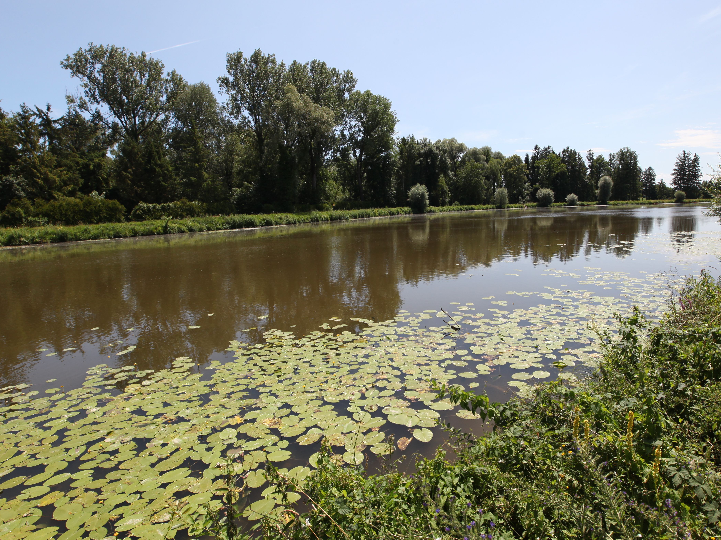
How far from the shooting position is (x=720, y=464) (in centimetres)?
225

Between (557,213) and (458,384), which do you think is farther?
(557,213)

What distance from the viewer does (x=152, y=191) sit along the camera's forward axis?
35.5 meters

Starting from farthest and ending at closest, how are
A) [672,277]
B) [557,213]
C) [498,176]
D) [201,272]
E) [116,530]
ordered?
[498,176] → [557,213] → [201,272] → [672,277] → [116,530]

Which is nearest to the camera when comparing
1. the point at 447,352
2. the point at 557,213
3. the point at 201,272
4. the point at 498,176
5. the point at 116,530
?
the point at 116,530

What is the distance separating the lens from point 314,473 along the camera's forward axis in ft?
9.33

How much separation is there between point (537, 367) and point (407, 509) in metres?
3.12

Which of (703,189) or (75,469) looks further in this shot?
(703,189)

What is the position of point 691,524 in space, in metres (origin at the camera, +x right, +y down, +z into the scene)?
(1.52, 1.17, 1.66)

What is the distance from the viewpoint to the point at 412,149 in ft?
178

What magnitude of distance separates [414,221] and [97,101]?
3181 cm

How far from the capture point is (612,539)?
5.61 ft

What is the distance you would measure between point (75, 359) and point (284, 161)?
3462 centimetres

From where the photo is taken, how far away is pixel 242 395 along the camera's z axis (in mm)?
4571

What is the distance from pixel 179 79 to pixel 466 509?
49.8m

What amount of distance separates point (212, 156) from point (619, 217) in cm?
3854

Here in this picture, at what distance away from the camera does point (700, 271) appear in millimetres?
8921

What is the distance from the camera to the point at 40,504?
3.15 meters

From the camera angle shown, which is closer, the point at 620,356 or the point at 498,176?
the point at 620,356

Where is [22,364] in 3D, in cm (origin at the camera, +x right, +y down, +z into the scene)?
(-481, 137, 633)

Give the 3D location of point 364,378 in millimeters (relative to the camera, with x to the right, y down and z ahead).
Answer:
(73, 1287, 4715)

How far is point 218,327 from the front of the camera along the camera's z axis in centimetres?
737

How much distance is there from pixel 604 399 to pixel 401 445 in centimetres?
171
